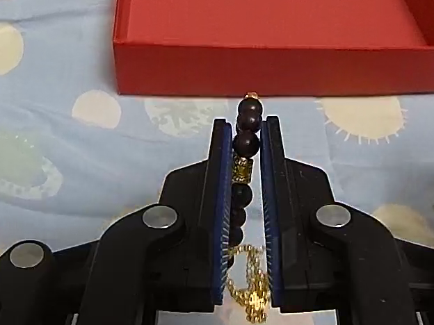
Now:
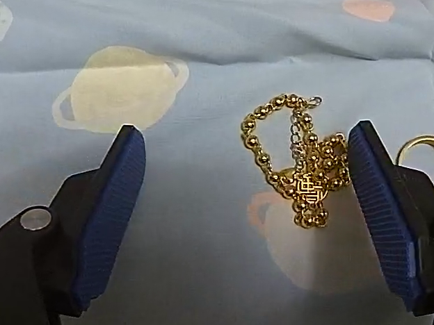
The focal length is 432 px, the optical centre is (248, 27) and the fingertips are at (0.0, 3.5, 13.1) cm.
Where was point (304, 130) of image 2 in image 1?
[254, 266]
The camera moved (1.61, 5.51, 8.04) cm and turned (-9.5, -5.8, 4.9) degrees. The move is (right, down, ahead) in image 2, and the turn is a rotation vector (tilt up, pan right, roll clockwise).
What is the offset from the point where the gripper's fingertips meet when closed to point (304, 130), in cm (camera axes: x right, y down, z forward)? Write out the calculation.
Match in image 1: (254, 266)
Lens distortion: too large to triangulate
Depth ≈ 13.2 cm
Right of the camera = (x - centre x) * depth / focal length = (304 - 248) * 13.2 / 432 = 1.7 cm
Down from the camera = (y - centre y) * depth / focal length = (130 - 27) * 13.2 / 432 = 3.1 cm
From the fingertips = (right, down, depth) - fingertips = (1.7, 3.1, 13.2) - (0.0, 3.5, 13.1) = (1.7, -0.4, 0.1) cm
Between the fingers? yes
